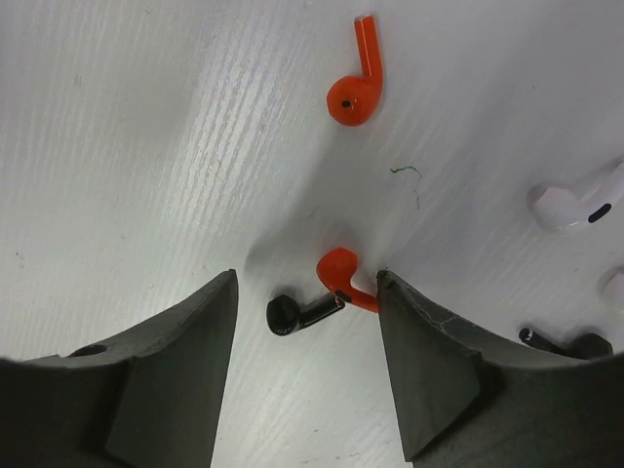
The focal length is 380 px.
When the spot at (99, 178) and the spot at (210, 346) are compared by camera distance, the farther is the spot at (99, 178).
The segment joining the spot at (99, 178) and the spot at (520, 158) has a length of 6.2 inches.
Ranking the spot at (126, 434) and the spot at (66, 34) by depth, the farther comes out as the spot at (66, 34).
